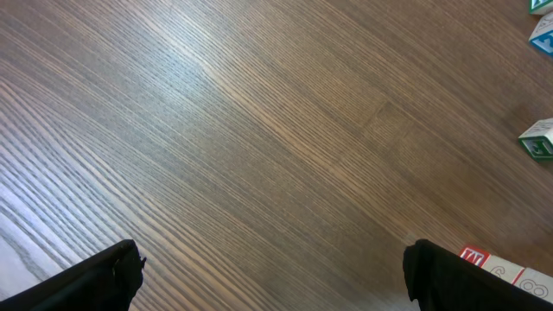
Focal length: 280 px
<question>How far do I need to slide sideways to line up with the pale wooden cube at pixel (537, 138)? Answer in metres.</question>
<answer>right by 0.253</answer>
<question>Depth of the pale wooden cube at pixel (537, 138) from the viewer? Answer in metres. Just the number.</question>
<answer>0.271</answer>
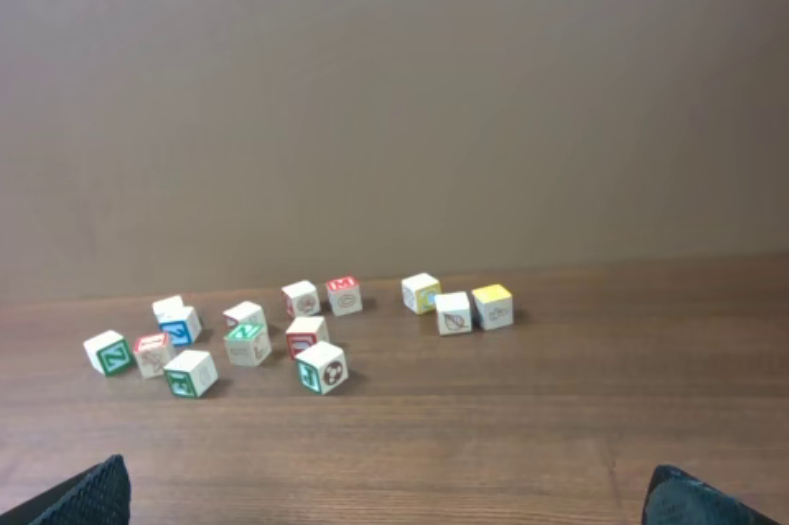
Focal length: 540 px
<question>How far do I need to slide sideways to line up with the red-faced cube at pixel (305, 331)? Answer in metres.</question>
<answer>left by 0.077</answer>
<question>Depth of the red-faced cube at pixel (305, 331) from the viewer? Answer in metres. Just the number.</question>
<answer>0.489</answer>
